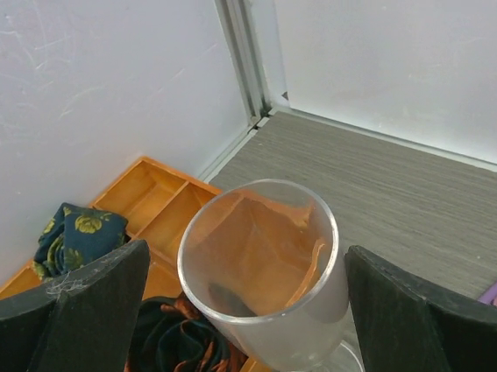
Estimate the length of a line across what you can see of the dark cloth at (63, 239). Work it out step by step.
Real span ≈ 9.2 cm
Opposite edges: (34, 255), (113, 213)
Span in pixels = sqrt((113 - 34)^2 + (255 - 213)^2) = 89 px
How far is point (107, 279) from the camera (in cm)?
10.5
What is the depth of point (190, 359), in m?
0.255
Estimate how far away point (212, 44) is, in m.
0.433
